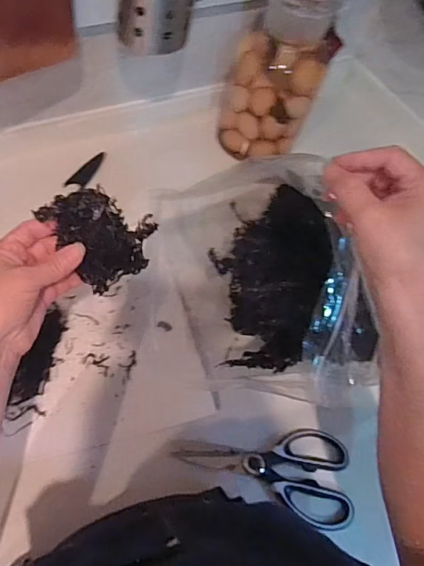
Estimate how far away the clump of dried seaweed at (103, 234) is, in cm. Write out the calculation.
Opposite edges: (74, 191), (136, 275)
Physical size ≈ 8.4 cm
Size in the image = sqrt((136 - 74)^2 + (275 - 191)^2) = 104 px
Focal length ≈ 450 px
Distance from the camera = focal length * physical size / size in the image = 450 * 8.4 / 104 = 36.3 cm
